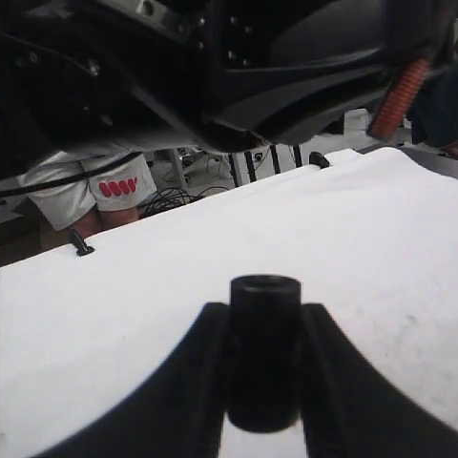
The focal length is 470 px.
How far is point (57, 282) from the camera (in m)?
0.586
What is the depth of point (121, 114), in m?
0.201
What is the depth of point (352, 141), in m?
3.469
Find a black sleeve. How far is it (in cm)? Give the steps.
Location: (265, 359)
Edges: (262, 433), (266, 275)
Size in the image = √((266 − 262)² + (433 − 275)²) = 158 px
Real size ≈ 3.5 cm
Distance from the camera = focal length × real size ÷ size in the image = 470 × 3.5 ÷ 158 = 10.4 cm
